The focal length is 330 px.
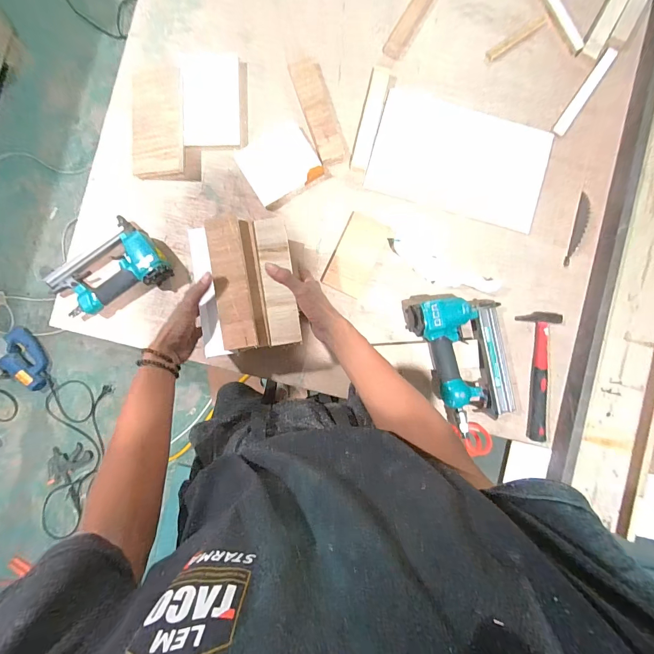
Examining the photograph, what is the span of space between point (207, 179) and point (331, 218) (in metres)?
0.26

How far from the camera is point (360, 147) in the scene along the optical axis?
0.65 metres

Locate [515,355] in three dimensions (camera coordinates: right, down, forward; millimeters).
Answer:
(369, 56, 649)

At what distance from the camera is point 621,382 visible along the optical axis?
62.3 cm

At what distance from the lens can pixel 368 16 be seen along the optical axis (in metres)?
0.67

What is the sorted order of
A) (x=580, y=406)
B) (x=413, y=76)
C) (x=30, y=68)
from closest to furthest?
(x=580, y=406) → (x=413, y=76) → (x=30, y=68)

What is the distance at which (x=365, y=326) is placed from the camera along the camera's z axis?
65.1 centimetres

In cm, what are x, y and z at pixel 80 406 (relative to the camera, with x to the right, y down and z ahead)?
(-121.7, 39.2, 163.7)

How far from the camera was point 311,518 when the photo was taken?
290 mm

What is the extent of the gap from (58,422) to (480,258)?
1.97m

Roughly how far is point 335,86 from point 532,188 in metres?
0.44

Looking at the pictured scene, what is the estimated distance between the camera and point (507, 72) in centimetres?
67.9

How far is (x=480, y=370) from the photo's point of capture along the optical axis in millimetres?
632

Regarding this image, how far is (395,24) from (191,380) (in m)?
1.45

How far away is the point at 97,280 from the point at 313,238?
17.03 inches

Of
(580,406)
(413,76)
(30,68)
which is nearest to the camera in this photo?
(580,406)

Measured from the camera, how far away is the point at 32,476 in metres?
1.65

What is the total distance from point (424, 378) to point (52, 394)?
178.7 centimetres

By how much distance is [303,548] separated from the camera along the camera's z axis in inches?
9.79

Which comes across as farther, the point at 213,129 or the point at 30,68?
the point at 30,68

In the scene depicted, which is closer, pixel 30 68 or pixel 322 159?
pixel 322 159

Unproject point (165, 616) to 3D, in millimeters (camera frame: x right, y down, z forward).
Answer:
(-94, 169, 193)
